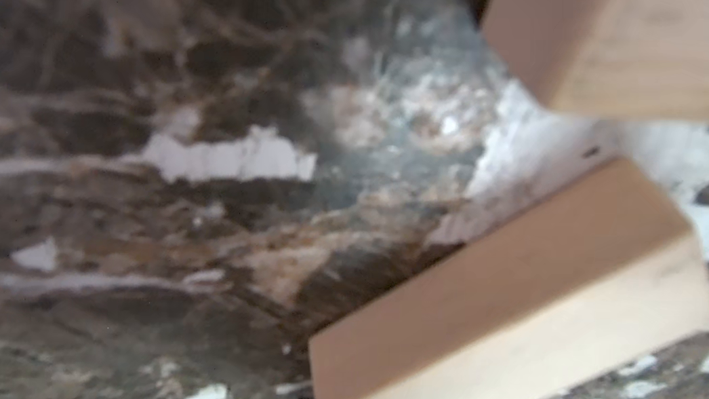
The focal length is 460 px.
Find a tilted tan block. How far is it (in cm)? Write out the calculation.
Pixel: (509, 309)
Endpoints: (314, 395), (696, 230)
Size in pixels = √((696 − 314)² + (395 − 230)²) = 416 px
Real size ≈ 6.0 cm
Distance = focal length × real size / size in pixels = 460 × 6.0 / 416 = 6.6 cm
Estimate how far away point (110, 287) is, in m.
0.069
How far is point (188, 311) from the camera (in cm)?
7.5
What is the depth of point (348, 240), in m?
0.069
